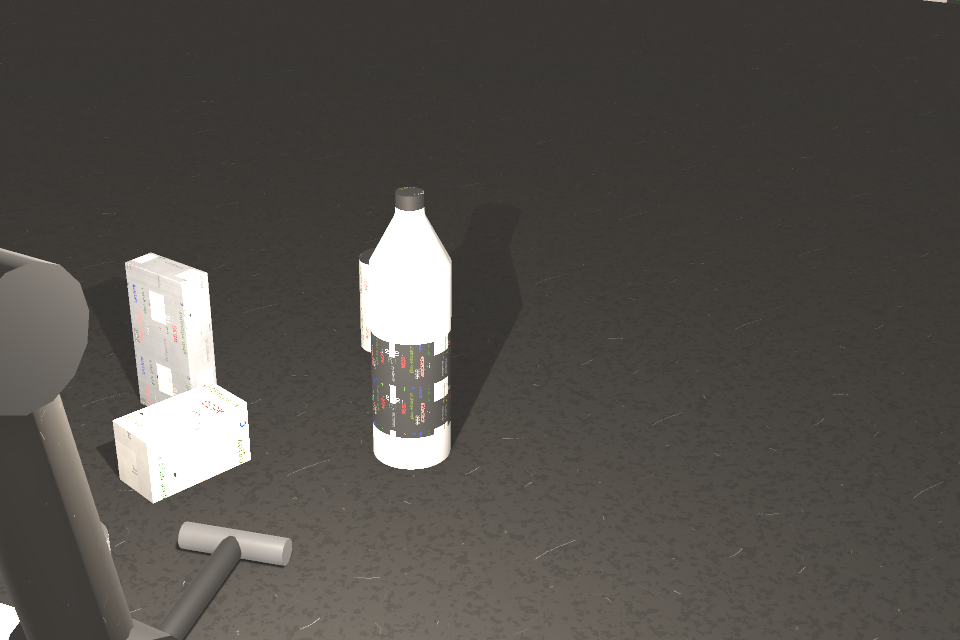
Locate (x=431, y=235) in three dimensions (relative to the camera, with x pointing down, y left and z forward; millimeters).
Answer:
(-88, 51, 1334)

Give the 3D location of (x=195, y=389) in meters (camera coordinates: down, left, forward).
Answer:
(0.078, 0.317, 1.422)

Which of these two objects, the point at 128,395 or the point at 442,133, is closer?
the point at 128,395

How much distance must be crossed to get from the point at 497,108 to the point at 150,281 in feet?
4.59

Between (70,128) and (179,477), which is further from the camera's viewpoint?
(70,128)

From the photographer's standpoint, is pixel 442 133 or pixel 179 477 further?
pixel 442 133

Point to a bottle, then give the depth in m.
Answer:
(410, 339), 1.350 m

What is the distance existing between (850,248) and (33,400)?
1554mm

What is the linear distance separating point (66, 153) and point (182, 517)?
128.3 cm

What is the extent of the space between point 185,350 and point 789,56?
2167mm

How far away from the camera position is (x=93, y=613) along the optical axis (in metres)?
0.85

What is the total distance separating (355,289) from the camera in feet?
6.10

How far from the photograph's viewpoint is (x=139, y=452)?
1335mm

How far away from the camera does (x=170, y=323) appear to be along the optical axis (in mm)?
1451

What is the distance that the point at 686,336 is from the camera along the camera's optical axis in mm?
1734

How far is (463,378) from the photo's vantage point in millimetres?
1615

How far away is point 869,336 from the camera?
174.3 centimetres

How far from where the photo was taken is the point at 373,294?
135.2 cm
